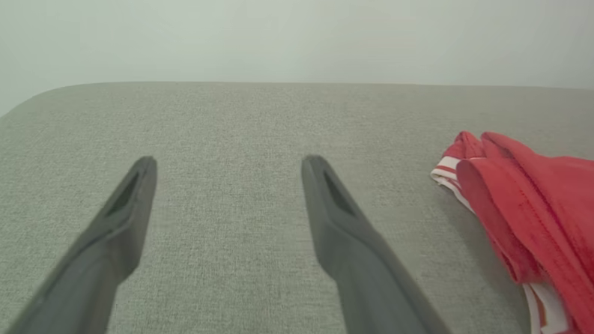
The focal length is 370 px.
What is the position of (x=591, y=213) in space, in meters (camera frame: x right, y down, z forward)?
(0.167, 0.027, 0.236)

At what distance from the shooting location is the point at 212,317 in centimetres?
20.2

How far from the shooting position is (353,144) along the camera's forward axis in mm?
346

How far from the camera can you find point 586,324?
191mm

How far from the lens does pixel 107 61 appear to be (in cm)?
59.8

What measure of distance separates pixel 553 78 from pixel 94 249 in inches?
33.54

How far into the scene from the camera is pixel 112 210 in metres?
0.08

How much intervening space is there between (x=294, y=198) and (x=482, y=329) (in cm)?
13.6

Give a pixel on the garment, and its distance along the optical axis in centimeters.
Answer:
(592, 247), 21.2 centimeters

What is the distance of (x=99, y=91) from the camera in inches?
17.06

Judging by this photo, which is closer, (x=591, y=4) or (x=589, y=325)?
(x=589, y=325)

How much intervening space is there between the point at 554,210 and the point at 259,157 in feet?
0.65

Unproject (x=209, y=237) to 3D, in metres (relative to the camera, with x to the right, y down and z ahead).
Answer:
(-0.059, 0.048, 0.242)

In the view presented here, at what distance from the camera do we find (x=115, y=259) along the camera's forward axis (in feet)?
0.25

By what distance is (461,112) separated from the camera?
429mm

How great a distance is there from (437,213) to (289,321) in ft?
0.45

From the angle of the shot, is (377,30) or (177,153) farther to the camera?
(377,30)

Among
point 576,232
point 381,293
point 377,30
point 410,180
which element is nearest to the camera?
point 381,293
